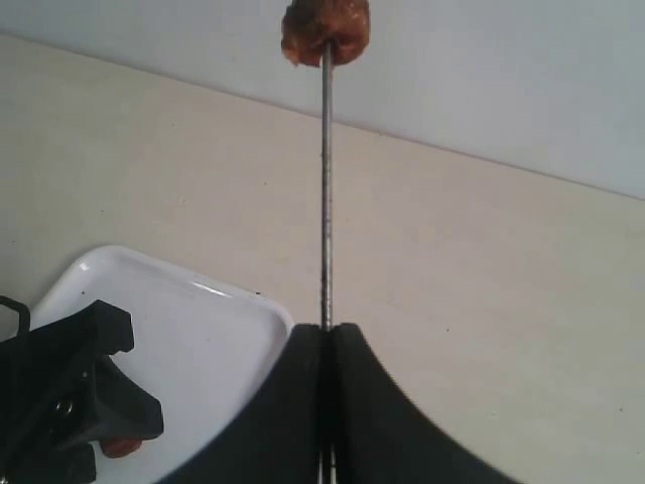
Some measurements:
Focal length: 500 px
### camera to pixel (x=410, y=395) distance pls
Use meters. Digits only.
0.310

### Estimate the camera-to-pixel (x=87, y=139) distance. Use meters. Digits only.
0.492

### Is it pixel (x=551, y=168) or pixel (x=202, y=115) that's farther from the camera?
pixel (x=202, y=115)

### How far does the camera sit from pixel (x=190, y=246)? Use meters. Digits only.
0.399

